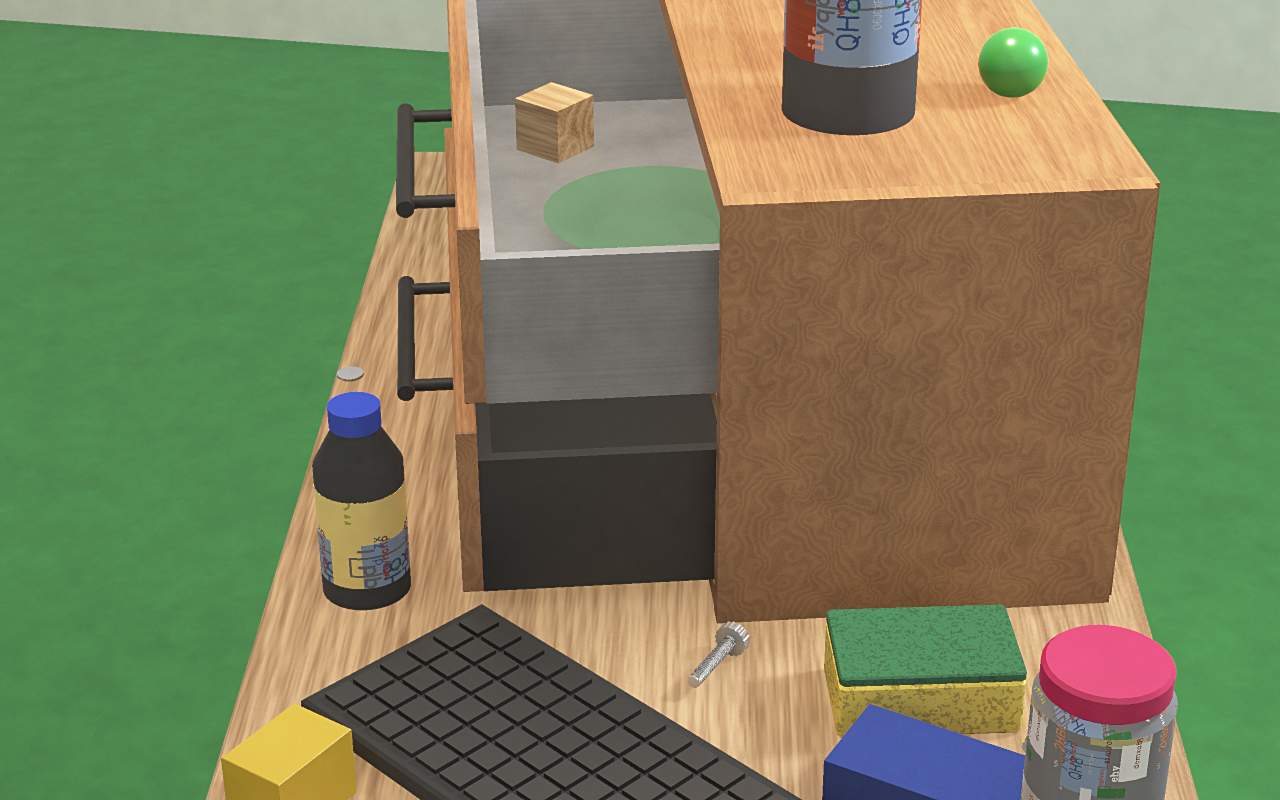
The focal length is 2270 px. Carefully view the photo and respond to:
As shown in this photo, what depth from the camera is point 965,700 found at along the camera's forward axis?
120.4 cm

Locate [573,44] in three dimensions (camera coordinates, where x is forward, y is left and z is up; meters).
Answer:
(1.604, 0.047, 0.251)

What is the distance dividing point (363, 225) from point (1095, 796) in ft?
9.675

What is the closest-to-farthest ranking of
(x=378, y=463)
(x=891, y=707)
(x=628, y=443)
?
1. (x=891, y=707)
2. (x=378, y=463)
3. (x=628, y=443)

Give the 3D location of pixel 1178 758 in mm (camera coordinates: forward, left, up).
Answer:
(1199, -285, -189)

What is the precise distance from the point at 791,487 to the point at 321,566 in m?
0.281

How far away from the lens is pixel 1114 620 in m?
1.309

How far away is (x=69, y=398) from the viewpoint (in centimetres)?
334.8

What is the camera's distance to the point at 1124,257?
121.4 cm

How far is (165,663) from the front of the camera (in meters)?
2.771

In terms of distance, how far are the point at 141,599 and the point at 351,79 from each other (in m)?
1.802

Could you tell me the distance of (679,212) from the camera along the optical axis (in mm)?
1452

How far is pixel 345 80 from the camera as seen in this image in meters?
4.456

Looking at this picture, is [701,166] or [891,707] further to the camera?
[701,166]

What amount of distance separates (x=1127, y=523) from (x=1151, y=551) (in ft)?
0.233

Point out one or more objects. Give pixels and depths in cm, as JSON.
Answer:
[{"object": "plate", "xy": [636, 208], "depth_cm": 145.7}, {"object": "sponge", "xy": [926, 666], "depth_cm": 120.2}]

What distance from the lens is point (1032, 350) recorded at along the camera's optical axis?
1.237 metres

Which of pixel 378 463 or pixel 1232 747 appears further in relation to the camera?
pixel 1232 747
